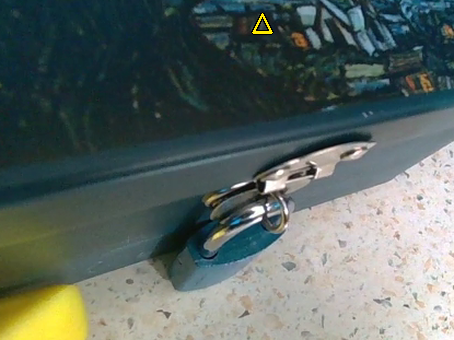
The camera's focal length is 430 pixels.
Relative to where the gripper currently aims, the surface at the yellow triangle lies 0cm to the left and 6cm up.
